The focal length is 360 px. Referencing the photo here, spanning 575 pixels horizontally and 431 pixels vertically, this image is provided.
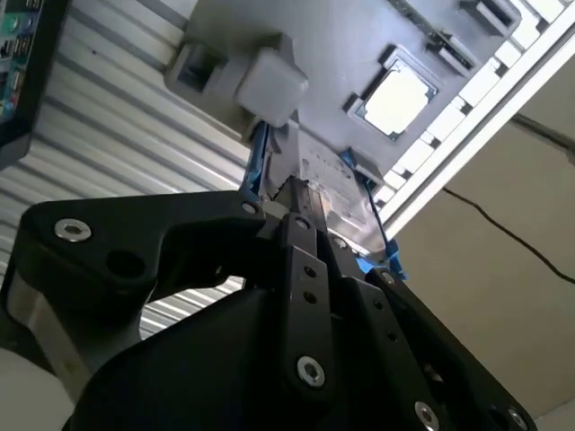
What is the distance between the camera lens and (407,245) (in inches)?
57.31

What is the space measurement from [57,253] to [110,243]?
10 mm

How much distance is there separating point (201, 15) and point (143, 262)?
0.885ft

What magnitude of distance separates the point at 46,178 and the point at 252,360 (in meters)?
0.384

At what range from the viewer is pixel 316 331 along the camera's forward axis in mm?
75

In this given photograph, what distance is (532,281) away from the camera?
5.256 ft

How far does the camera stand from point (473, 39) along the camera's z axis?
0.280m

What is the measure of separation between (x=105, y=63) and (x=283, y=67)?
207 millimetres

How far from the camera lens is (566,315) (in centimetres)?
174.1

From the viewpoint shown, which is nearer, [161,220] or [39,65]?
[161,220]

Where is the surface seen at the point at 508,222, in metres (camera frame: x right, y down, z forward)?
(0.883, 0.034, 1.404)

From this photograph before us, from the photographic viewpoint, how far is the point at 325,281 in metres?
0.095

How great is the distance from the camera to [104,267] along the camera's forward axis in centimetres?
6.8

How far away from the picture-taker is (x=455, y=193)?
1.328 m

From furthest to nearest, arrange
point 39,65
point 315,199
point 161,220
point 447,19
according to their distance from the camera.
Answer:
point 39,65, point 447,19, point 315,199, point 161,220

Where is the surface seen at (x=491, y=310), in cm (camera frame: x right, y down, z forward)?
(99.6, 46.7, 170.7)

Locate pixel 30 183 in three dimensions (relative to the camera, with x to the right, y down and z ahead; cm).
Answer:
(-26.7, -3.2, 36.7)

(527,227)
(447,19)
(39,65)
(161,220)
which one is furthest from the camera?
(527,227)

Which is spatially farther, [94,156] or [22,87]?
[94,156]

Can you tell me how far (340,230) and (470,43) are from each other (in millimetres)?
190

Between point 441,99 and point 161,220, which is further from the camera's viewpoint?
point 441,99

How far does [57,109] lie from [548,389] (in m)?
2.791

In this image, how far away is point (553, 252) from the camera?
1502mm
